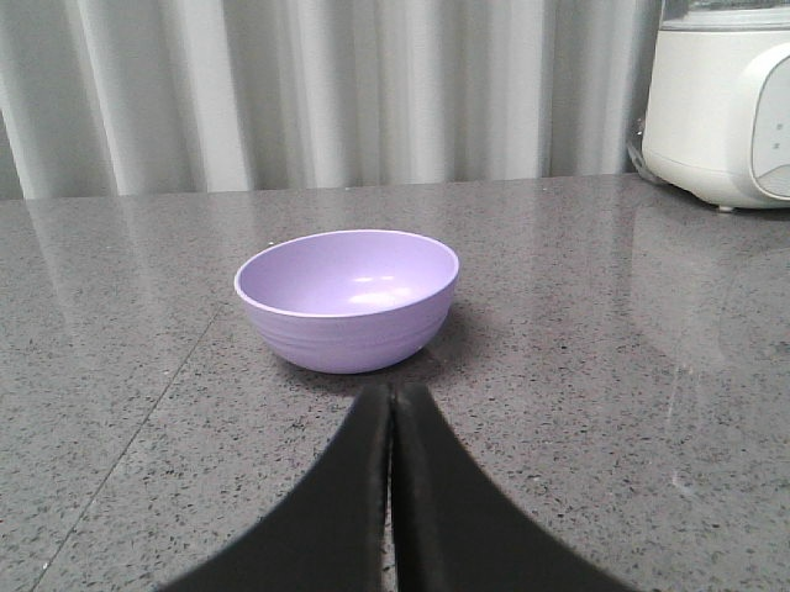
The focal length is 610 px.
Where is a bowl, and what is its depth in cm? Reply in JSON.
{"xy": [343, 301], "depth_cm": 41.5}
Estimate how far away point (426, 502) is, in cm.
7.7
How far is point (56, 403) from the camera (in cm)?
35.1
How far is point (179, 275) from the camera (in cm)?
52.2
